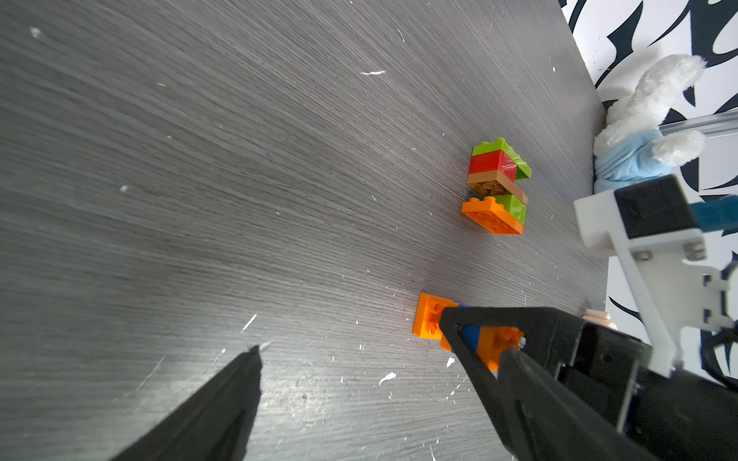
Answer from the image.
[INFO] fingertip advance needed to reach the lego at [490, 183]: 0.171 m
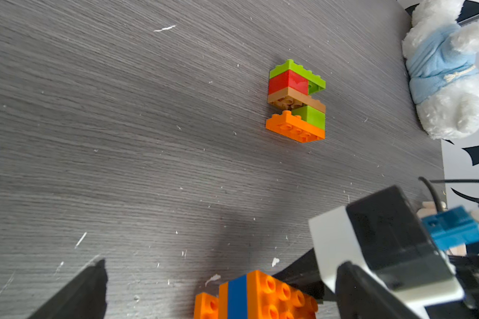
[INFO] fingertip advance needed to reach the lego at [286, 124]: 0.181 m
